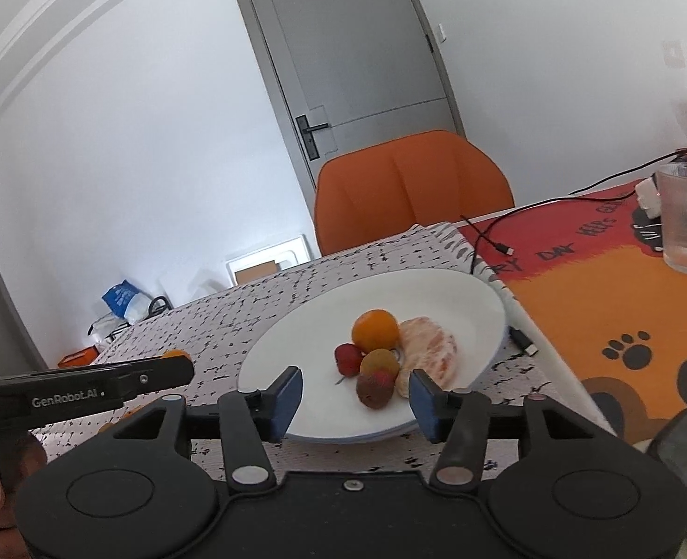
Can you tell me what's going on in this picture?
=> A black gripper is held in front of a white plate of assorted fruit on a patterned tablecloth, with a colourful paw-print mat to the right and a chair and a closed grey door behind.
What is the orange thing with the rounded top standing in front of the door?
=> It's the back of an orange chair.
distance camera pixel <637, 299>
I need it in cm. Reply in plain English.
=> Pixel <637, 299> sits about 22.2 centimeters away.
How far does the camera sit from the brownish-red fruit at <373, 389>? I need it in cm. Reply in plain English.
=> The depth is 21.3 centimeters.
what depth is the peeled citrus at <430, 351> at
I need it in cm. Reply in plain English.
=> Around 22.9 centimeters.
